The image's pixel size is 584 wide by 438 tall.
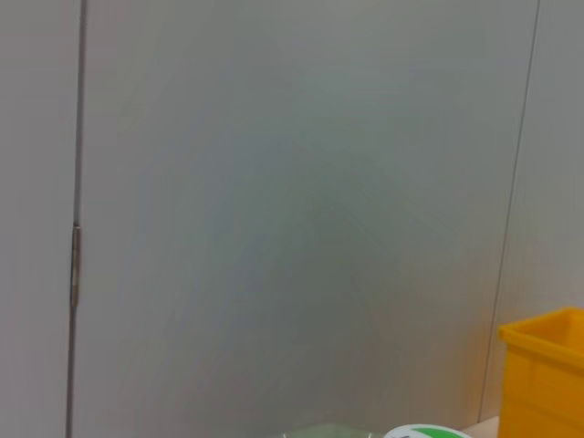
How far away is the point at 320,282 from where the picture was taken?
0.407 meters

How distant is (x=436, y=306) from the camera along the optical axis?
491 mm

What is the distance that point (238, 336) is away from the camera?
0.374m

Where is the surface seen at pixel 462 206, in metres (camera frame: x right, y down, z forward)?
(0.155, -0.013, 0.489)

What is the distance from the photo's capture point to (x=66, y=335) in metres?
0.308

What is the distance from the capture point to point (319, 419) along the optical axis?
0.432 meters

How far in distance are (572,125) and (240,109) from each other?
15.73 inches

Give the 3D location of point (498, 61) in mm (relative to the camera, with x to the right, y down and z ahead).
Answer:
(184, -138, 484)

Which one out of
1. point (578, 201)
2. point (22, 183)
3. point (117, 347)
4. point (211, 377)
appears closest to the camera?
point (22, 183)

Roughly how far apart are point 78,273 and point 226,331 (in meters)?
0.107

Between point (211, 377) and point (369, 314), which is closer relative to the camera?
point (211, 377)

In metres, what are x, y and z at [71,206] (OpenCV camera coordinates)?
(-0.114, -0.008, 0.298)

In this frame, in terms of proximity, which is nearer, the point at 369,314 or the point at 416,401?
the point at 369,314

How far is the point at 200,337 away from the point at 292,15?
21.4cm

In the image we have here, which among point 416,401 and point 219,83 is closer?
point 219,83

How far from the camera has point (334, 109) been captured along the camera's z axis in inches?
15.20

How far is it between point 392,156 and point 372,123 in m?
0.034

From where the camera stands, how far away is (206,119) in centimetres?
33.4

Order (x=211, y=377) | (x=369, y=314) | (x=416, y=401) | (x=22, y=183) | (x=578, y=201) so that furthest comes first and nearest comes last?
1. (x=578, y=201)
2. (x=416, y=401)
3. (x=369, y=314)
4. (x=211, y=377)
5. (x=22, y=183)

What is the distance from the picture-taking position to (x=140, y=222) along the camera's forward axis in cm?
32.1

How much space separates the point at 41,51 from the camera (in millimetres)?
276

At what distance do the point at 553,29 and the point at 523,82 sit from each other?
6.6 cm

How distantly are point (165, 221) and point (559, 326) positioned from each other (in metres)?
0.421
